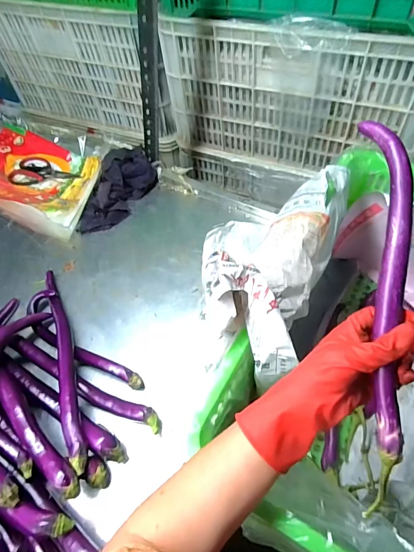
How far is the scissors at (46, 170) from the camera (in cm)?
84.5
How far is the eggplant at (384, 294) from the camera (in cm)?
34.6
